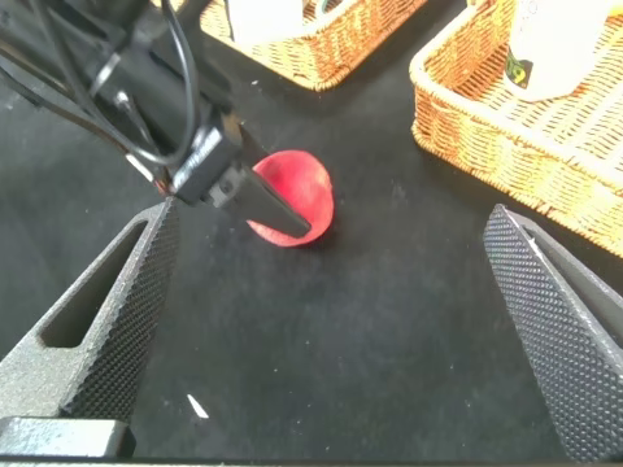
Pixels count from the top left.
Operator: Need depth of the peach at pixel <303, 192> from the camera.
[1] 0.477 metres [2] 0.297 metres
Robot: 2
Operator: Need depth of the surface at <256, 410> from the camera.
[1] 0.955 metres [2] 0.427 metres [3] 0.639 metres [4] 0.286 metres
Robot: 4
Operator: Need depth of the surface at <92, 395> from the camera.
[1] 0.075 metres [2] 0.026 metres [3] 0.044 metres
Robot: 1
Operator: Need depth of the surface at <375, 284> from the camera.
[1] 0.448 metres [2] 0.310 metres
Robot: 2
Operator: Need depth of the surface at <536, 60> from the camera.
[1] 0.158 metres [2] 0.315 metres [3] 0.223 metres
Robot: 2
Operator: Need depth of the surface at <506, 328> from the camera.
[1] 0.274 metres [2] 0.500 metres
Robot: 1
